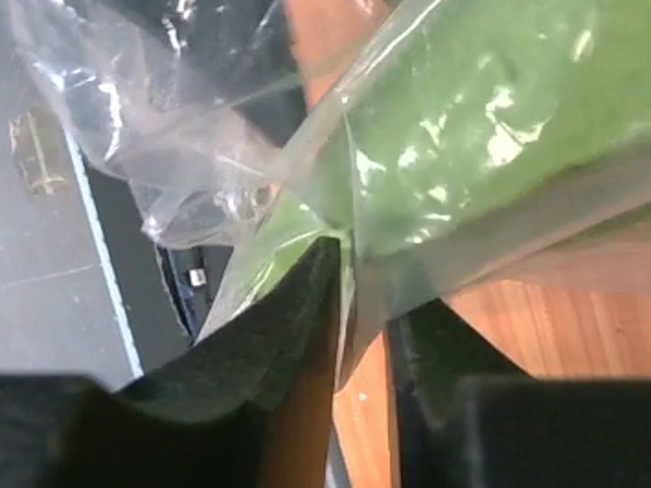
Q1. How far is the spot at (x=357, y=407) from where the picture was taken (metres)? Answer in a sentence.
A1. Seen from the camera, the spot at (x=357, y=407) lies at a depth of 0.266 m.

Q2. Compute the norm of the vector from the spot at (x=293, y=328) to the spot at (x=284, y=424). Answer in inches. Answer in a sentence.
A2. The distance separating the spot at (x=293, y=328) and the spot at (x=284, y=424) is roughly 0.9 in.

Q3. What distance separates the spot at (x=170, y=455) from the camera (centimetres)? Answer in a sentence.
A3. The depth of the spot at (x=170, y=455) is 4.7 cm.

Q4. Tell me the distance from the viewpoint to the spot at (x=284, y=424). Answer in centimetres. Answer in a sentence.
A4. The spot at (x=284, y=424) is at a depth of 7.7 cm.

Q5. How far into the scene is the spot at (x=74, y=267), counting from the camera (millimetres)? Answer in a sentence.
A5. The depth of the spot at (x=74, y=267) is 391 mm.

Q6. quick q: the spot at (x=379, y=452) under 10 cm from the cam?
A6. no

